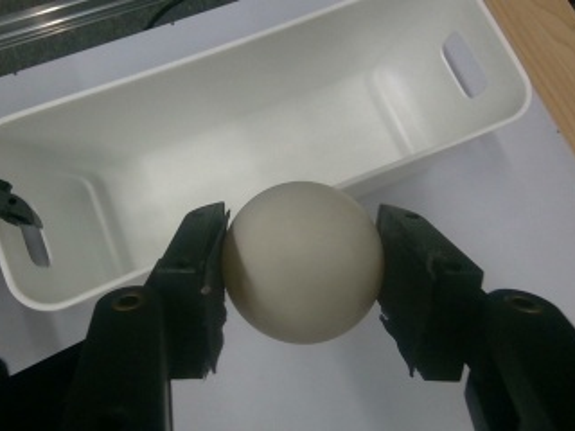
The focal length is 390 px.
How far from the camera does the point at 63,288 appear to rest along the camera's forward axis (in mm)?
202

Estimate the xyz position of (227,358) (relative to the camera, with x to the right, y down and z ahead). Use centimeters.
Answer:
(-4.1, 9.6, 25.8)

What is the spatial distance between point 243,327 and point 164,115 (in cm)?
14.8

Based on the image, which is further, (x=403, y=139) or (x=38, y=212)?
(x=403, y=139)

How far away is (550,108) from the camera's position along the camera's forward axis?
0.340m

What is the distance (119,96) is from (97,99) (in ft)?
0.036

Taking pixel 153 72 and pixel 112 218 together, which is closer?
pixel 153 72

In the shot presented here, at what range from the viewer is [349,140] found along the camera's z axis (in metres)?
0.297

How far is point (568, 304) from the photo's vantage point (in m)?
0.291

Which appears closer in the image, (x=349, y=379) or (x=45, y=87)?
(x=349, y=379)

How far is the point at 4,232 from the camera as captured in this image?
0.170m

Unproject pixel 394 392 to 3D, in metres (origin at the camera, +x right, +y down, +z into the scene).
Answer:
(0.071, 0.119, 0.265)

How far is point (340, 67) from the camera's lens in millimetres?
282

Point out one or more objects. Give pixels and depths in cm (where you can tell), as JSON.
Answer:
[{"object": "bin", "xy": [241, 115], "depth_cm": 28.6}, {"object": "cream ball", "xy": [300, 257]}]

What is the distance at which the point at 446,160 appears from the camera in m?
0.303

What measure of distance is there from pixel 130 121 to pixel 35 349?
16.4cm

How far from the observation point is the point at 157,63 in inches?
11.76

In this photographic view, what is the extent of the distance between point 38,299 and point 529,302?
0.607 feet
